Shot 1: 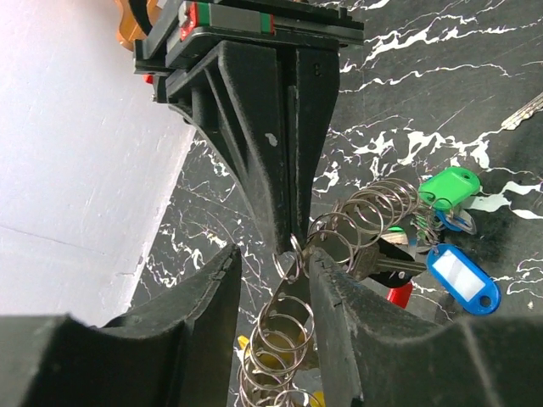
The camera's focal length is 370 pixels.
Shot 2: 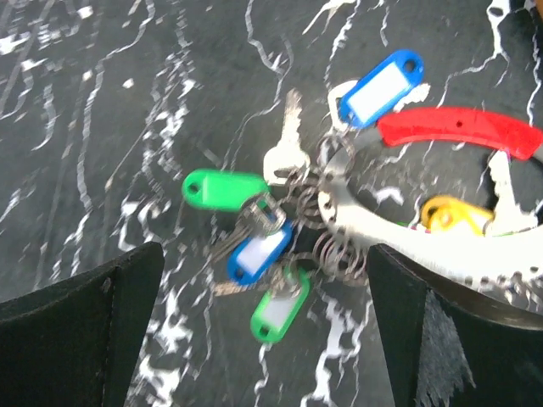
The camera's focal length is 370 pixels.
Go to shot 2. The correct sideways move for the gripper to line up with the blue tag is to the right.
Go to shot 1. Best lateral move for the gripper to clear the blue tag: left.
